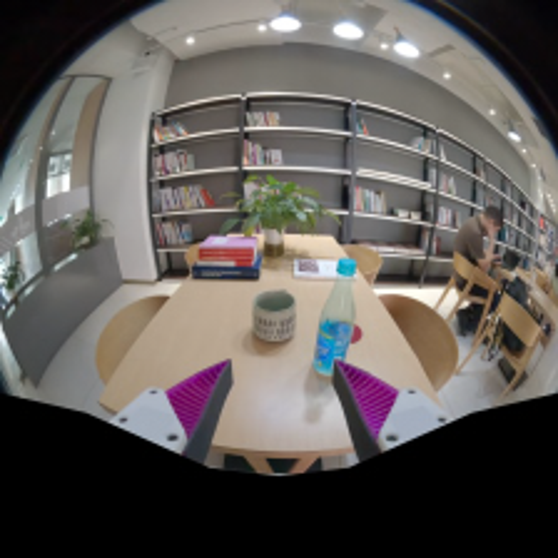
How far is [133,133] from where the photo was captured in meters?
1.561

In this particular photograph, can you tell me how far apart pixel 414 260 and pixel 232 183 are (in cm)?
246.9

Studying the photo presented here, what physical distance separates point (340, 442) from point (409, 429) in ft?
0.889

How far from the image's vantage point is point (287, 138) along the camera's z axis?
1.986 metres

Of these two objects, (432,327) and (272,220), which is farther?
(272,220)

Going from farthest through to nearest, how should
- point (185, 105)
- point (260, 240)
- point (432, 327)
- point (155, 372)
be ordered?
1. point (185, 105)
2. point (260, 240)
3. point (432, 327)
4. point (155, 372)

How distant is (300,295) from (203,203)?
193.5 cm

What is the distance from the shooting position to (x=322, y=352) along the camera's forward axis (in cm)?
37.5

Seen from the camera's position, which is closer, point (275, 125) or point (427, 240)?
point (275, 125)

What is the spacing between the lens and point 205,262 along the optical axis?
0.768 metres

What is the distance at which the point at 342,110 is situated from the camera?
181.3 centimetres

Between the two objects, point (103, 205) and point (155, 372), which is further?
point (103, 205)

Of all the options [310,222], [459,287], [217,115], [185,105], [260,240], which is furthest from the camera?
[217,115]

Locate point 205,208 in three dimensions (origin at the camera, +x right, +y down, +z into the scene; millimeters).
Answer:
(-804, -760, 2176)

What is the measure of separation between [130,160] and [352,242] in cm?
272.8

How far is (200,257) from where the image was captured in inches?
30.07

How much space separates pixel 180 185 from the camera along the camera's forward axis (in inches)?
86.58

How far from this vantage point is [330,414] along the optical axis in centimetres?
30.8

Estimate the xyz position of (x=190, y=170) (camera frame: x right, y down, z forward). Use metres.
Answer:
(-0.974, -1.173, 2.021)

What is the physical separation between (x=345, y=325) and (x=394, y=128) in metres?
2.711

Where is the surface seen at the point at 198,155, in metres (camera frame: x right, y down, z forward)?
(-0.931, -1.394, 2.064)

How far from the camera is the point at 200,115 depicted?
1843mm

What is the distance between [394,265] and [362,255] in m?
1.652
